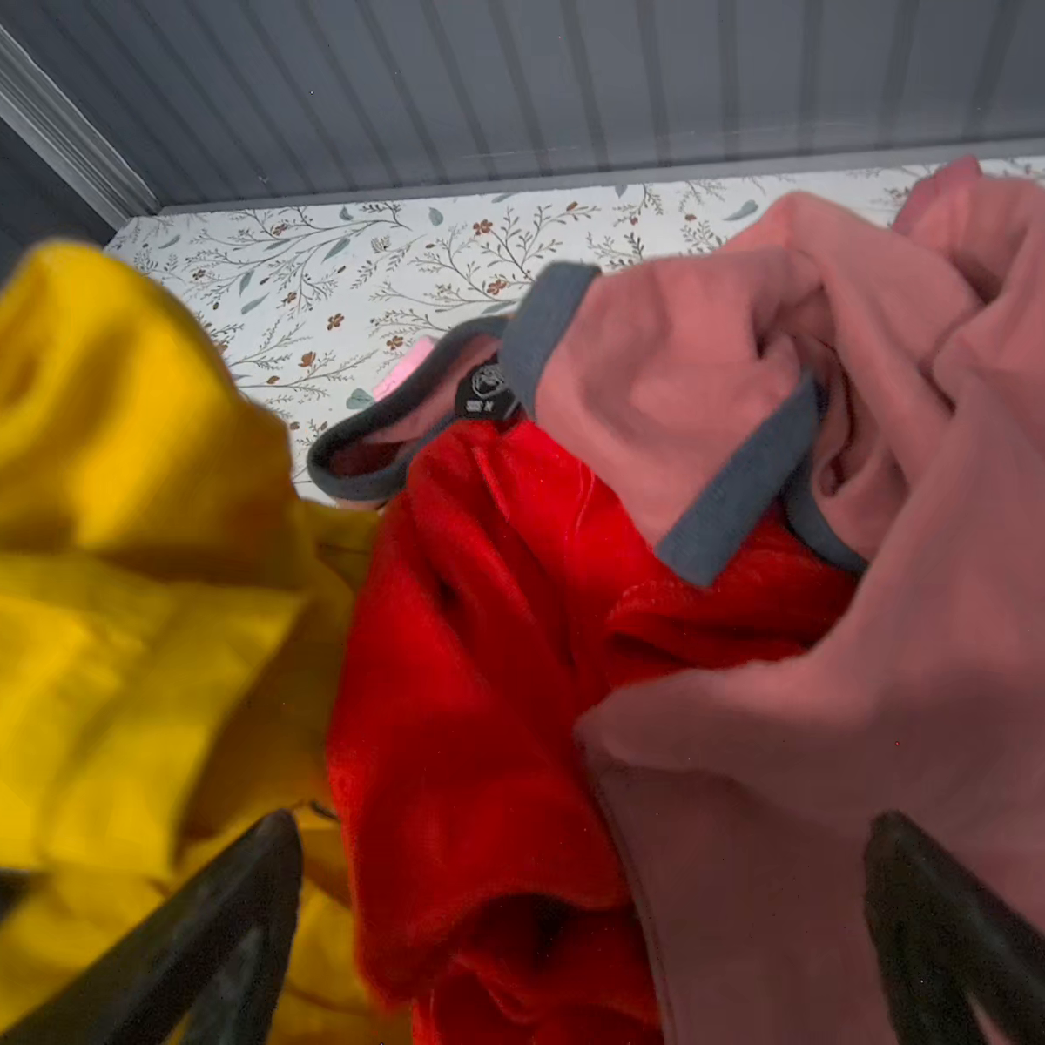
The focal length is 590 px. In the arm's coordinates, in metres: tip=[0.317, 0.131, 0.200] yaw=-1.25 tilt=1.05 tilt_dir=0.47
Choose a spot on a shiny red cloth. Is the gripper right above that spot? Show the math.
Shiny red cloth: pixel (485, 634)
Going straight down, the gripper lands at: (692, 879)
Error right in the image ≈ -0.031 m
Error up in the image ≈ 0.045 m
Image right, in the arm's axes = (cos(yaw), sin(yaw)) = (cos(-1.25), sin(-1.25)) = (0.315, -0.949)
Image up, in the arm's axes = (-sin(yaw), cos(yaw)) = (0.949, 0.315)
Move = error right × image right + error up × image up = -0.031 × (0.315, -0.949) + 0.045 × (0.949, 0.315) = (0.033, 0.044) m
New position = tip + move = (0.317, 0.131) + (0.033, 0.044) = (0.350, 0.175) m
Distance to move = √(0.033² + 0.044²) = 0.055 m
Lined up (within 0.02 m)? 0.055 ≥ 0.02, so no
